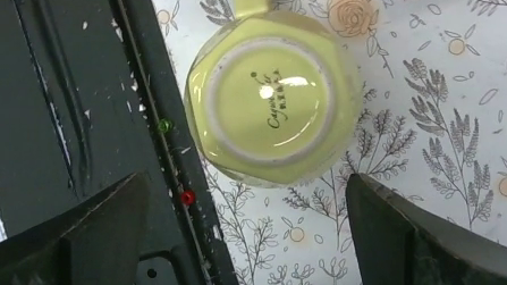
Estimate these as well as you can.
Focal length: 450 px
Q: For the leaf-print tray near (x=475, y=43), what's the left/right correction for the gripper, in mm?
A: right: 135
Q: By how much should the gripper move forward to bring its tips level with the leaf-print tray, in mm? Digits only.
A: 124
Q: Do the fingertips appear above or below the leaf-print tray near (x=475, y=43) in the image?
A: below
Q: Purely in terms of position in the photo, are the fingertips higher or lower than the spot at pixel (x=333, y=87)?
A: lower
